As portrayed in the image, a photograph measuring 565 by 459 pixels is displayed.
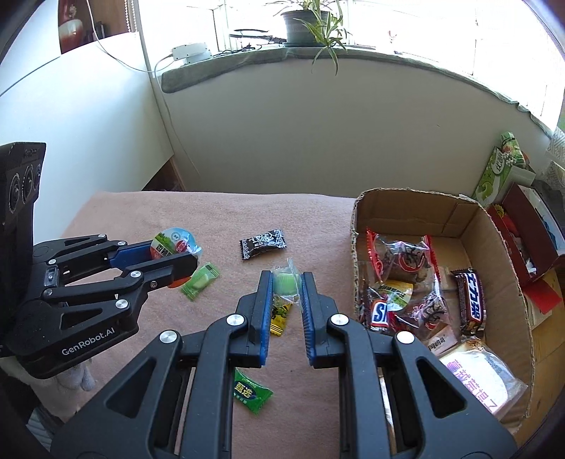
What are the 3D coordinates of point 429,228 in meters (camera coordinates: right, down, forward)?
(0.177, 0.008, 0.222)

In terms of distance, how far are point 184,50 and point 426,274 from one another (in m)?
0.820

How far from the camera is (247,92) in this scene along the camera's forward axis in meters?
0.532

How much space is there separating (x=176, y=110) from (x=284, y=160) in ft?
1.353

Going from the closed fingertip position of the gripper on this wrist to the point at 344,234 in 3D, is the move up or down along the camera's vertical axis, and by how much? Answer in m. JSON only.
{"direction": "up", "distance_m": 0.022}

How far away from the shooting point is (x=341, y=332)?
0.235 ft

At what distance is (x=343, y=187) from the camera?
0.724 metres

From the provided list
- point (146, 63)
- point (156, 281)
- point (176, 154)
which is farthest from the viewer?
point (176, 154)

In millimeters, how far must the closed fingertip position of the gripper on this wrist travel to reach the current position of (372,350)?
75

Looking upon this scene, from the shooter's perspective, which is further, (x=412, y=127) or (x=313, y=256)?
(x=412, y=127)

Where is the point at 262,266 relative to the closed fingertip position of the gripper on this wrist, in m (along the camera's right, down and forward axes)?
(-0.024, 0.011, 0.101)

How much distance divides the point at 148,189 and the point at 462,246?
0.926 meters

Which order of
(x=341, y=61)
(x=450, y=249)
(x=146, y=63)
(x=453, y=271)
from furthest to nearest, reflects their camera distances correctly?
(x=146, y=63) > (x=341, y=61) > (x=450, y=249) > (x=453, y=271)

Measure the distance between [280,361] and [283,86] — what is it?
23.63 inches

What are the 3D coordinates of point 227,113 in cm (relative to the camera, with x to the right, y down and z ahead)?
(-17.2, -33.0, 58.8)

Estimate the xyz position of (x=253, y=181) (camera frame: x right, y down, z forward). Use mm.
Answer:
(-109, -147, 764)

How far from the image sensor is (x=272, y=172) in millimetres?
724

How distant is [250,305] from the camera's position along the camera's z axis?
92 mm

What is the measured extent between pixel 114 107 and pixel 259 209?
56.4 cm

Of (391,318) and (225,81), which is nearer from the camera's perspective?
(391,318)

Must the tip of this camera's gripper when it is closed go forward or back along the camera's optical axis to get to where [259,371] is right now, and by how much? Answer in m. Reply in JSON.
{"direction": "forward", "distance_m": 0.025}

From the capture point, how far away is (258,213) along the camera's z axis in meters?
0.286

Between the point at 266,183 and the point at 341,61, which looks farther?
the point at 266,183

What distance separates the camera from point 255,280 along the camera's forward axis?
22.0 centimetres

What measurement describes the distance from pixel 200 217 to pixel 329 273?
0.190 m

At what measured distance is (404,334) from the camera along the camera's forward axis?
2.52 inches

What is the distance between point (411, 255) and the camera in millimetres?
173
